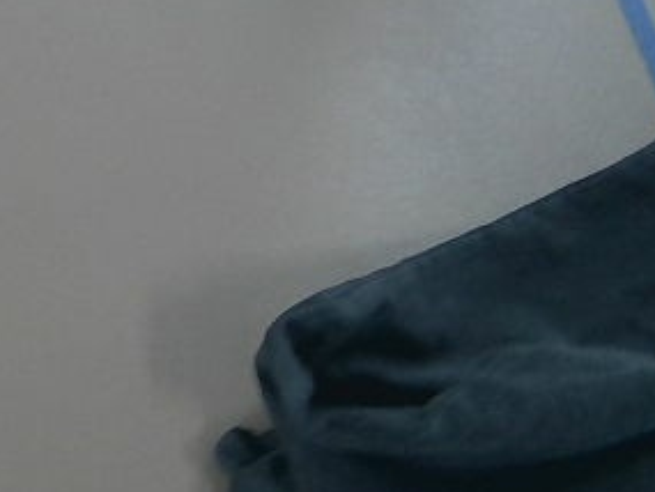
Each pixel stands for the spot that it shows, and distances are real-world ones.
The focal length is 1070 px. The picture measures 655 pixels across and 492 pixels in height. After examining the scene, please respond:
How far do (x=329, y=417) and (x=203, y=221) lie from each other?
0.08 m

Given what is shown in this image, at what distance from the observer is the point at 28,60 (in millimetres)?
369

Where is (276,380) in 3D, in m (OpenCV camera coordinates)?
(-0.016, 0.042, 0.332)

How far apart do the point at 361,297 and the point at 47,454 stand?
0.11 meters

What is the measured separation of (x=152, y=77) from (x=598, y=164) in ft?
0.53

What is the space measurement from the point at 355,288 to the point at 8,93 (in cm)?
13.8

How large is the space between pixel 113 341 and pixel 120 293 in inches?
0.65

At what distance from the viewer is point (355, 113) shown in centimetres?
38.5

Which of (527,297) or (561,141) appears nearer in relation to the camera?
(527,297)

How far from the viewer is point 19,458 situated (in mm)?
317

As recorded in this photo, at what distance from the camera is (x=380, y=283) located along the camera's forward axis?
1.157 ft

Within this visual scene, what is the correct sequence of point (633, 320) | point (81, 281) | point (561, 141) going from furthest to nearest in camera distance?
point (561, 141)
point (633, 320)
point (81, 281)

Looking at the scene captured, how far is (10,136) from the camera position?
357 mm

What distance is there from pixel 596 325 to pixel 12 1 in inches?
9.08

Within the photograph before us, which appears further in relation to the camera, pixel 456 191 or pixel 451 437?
pixel 456 191

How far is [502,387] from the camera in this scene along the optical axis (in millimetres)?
347

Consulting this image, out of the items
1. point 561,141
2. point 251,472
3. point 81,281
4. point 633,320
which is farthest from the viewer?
point 561,141

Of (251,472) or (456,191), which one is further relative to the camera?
(456,191)

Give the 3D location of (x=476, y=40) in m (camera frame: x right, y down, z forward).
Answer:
(0.054, -0.075, 0.406)

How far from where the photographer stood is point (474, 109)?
0.40 meters

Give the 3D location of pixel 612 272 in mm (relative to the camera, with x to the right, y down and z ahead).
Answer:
(94, 9, 374)

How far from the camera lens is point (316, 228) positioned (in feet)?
1.20

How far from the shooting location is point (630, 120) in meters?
0.41
